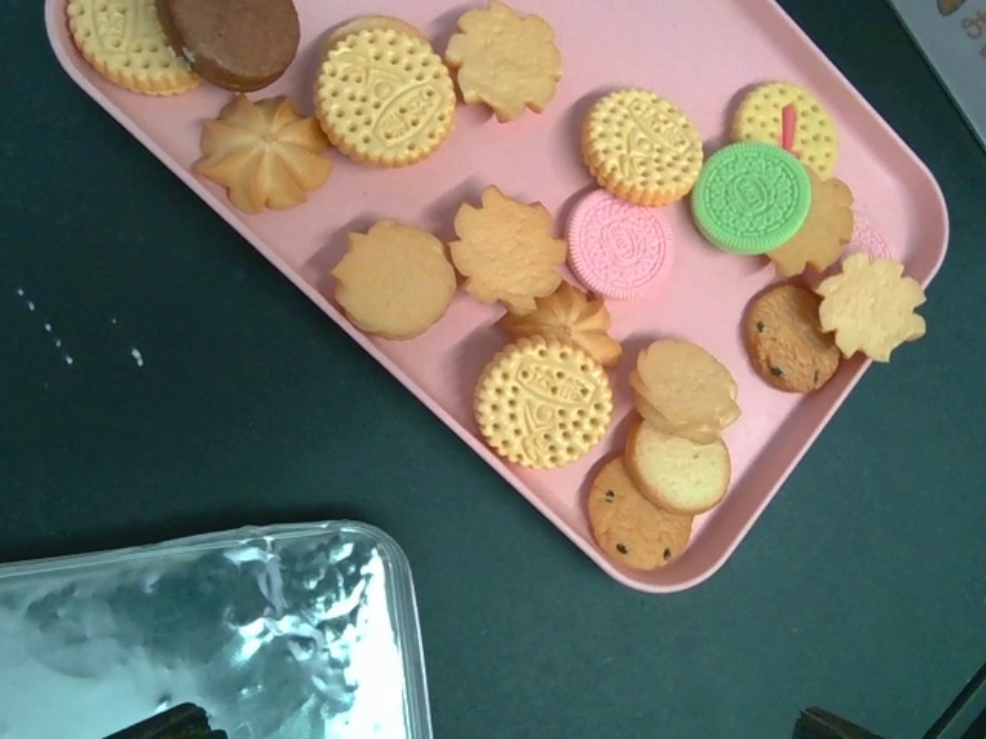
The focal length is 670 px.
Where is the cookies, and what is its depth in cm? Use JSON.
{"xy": [543, 404], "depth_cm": 22.9}
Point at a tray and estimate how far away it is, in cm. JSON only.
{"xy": [646, 46], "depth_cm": 27.0}
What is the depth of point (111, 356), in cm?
21.9
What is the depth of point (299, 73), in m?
0.238
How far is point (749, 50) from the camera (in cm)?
28.1
